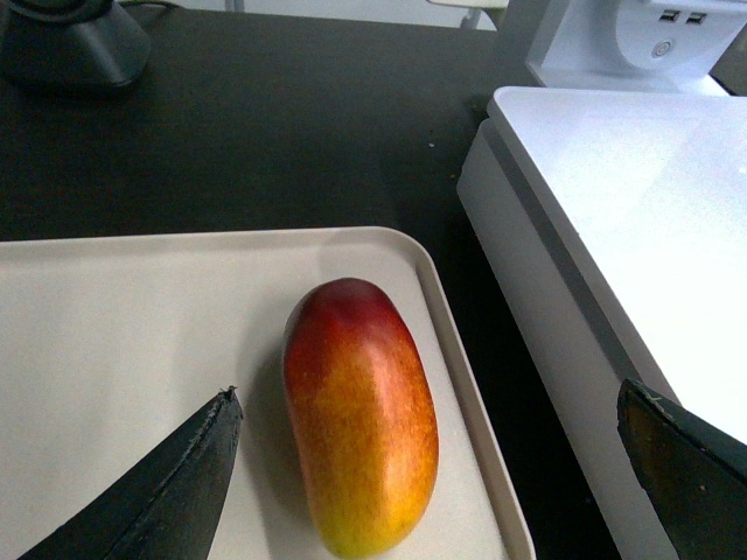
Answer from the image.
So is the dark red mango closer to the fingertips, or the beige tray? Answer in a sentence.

The dark red mango is the closer one.

